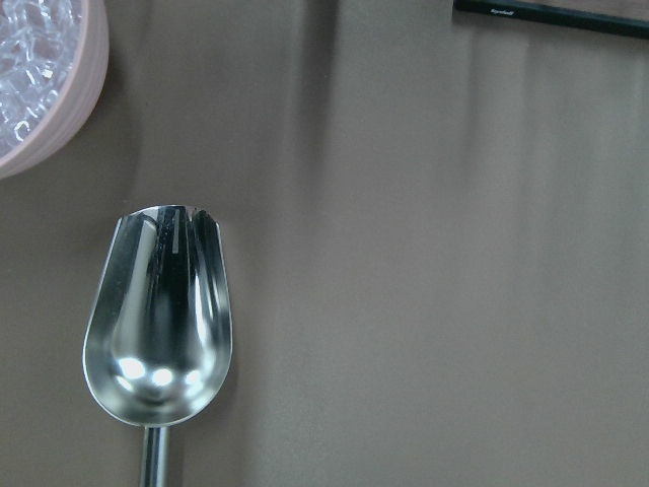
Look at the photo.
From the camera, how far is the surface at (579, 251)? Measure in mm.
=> 351
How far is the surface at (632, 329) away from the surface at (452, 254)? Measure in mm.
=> 148
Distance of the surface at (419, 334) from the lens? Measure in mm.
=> 351
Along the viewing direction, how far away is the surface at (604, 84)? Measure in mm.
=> 347
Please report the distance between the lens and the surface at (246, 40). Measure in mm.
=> 343
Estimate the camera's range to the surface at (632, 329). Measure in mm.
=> 354
